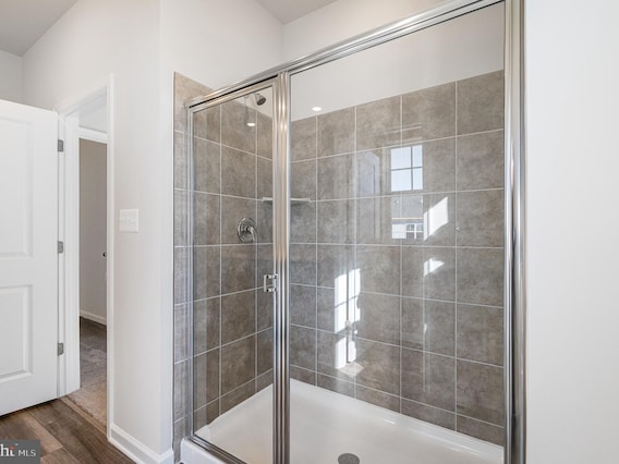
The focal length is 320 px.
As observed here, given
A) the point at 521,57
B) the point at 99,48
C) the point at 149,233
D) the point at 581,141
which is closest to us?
the point at 581,141

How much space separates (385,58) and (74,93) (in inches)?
79.6

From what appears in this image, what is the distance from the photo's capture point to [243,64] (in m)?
2.11

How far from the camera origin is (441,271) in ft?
4.79

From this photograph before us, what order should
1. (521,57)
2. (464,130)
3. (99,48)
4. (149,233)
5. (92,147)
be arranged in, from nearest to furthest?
(521,57) < (464,130) < (149,233) < (99,48) < (92,147)

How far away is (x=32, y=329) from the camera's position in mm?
2171

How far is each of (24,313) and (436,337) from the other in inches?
101

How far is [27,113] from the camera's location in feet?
7.08

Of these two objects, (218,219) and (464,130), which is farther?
(218,219)

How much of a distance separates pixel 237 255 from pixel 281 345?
51cm

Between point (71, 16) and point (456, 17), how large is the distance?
8.31 ft

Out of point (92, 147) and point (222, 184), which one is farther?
point (92, 147)

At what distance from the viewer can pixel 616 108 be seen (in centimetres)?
64

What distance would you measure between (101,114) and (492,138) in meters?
2.75

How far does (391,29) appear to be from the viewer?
3.64ft

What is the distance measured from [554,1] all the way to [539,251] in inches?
21.8

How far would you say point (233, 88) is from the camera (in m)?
1.58

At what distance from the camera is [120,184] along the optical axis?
1793mm

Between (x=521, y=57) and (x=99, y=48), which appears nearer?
(x=521, y=57)

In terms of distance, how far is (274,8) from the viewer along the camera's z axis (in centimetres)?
227

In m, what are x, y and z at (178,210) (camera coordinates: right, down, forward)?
(-0.68, -0.11, 1.67)

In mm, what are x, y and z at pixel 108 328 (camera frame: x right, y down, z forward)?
(-1157, 556, 1863)

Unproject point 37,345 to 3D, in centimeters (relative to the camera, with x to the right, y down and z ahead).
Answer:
(-184, 77, 219)
